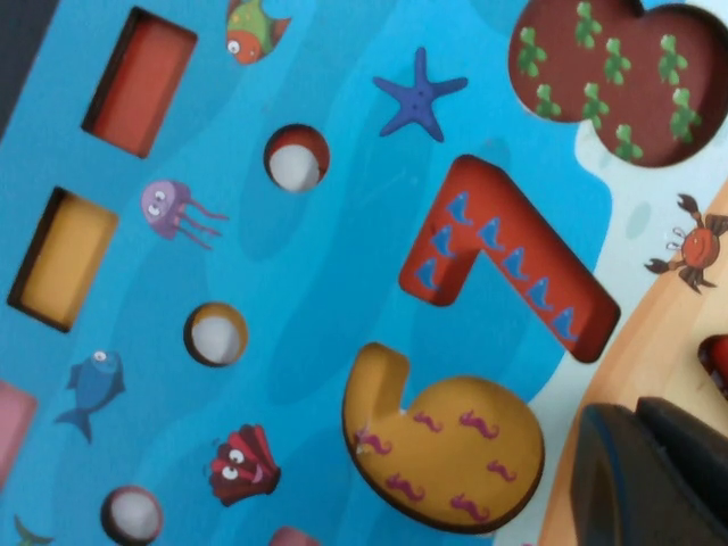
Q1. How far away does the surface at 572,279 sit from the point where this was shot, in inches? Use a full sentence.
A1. The camera sees the surface at 572,279 at a depth of 5 in.

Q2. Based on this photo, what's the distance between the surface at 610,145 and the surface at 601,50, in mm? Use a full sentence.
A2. The real-world distance between the surface at 610,145 and the surface at 601,50 is approximately 17 mm.

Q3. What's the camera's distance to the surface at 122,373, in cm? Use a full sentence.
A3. From where the picture was taken, the surface at 122,373 is about 13 cm away.

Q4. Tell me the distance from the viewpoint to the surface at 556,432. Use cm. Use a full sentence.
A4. From the lens, the surface at 556,432 is about 12 cm away.

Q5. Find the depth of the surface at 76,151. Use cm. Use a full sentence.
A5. The surface at 76,151 appears at a camera distance of 13 cm.

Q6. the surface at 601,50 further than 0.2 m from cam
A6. no

